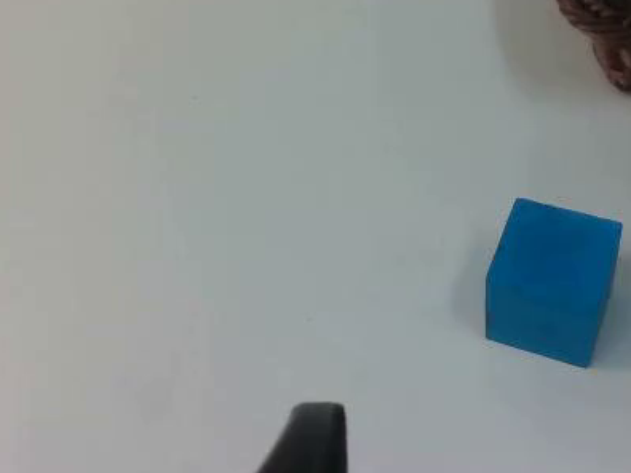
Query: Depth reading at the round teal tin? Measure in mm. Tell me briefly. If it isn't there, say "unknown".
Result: unknown
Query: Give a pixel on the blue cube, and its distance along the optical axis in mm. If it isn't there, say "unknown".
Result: [555, 280], 408 mm
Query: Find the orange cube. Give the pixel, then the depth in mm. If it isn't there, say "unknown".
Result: unknown
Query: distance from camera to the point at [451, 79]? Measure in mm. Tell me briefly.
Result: 558 mm.
